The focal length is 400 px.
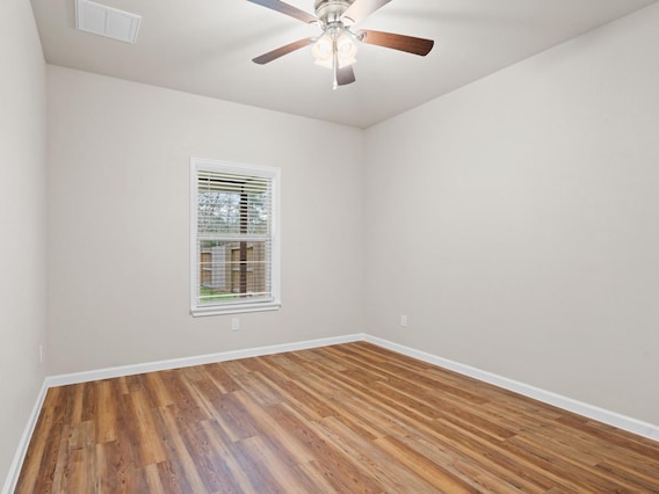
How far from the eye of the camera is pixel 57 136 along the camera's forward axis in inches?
132

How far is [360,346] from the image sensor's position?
4.82 metres

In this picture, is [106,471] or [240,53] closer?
[106,471]

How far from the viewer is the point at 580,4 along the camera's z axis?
254 centimetres

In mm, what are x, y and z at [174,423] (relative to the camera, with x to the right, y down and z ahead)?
(-1046, 1194, 2646)

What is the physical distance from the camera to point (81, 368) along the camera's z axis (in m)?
3.42

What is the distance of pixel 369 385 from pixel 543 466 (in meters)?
1.51

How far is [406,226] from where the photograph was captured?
447 centimetres

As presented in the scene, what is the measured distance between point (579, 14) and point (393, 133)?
2.21 metres

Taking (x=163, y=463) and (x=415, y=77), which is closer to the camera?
(x=163, y=463)

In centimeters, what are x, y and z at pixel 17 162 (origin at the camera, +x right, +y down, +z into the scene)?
(-168, -45, 209)

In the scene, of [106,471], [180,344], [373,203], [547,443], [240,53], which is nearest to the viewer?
[106,471]

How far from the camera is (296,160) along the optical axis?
465 centimetres

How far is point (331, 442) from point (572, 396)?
1855 mm

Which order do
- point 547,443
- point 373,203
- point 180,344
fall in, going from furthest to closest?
1. point 373,203
2. point 180,344
3. point 547,443

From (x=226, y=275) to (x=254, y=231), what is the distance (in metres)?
0.58

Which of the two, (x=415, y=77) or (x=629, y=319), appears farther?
(x=415, y=77)

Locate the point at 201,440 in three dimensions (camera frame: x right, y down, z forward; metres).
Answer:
(-0.80, 1.20, 2.44)

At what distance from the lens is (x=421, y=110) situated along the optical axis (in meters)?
4.27

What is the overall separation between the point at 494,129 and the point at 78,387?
4.22 m

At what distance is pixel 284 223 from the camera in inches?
179

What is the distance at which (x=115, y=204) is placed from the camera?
3602 millimetres

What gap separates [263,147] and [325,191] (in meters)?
0.92
